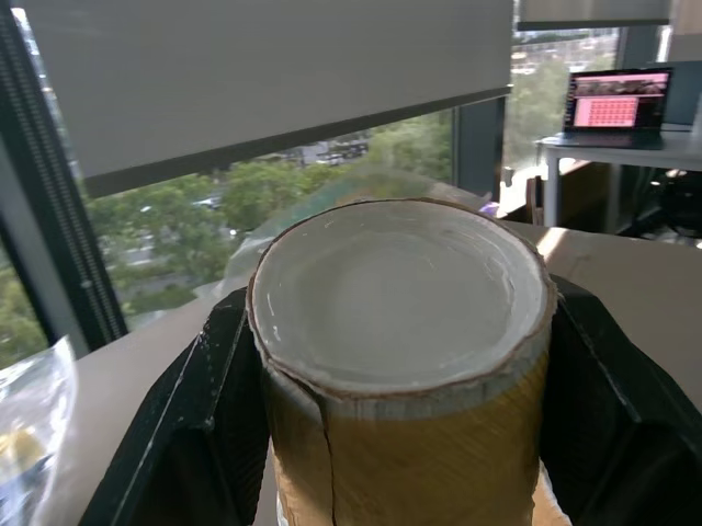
Q1. From the camera's point of view, which is nearer: pixel 430,246 or pixel 38,459? Answer in JSON.
A1. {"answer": "pixel 430,246"}

Q2. Need the closer of pixel 69,279 and pixel 498,311 to the camera. Answer in JSON.
A2. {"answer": "pixel 498,311"}

Q3. Does the gap between the lens and pixel 564,294 exceed 1.8 inches? Answer in JSON.
A3. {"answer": true}

Q4. depth from camera for pixel 416,283
I need it in inches. Answer in JSON.
A4. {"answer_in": 3.0}

Q5. In three-dimensional space, how far apart are pixel 196,356 and pixel 430,246 (inches)? Answer in JSON.
A5. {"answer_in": 1.8}

Q6. Determine whether pixel 196,356 is located at a distance greater than 5.9 inches from the camera. Answer in JSON.
A6. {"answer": false}

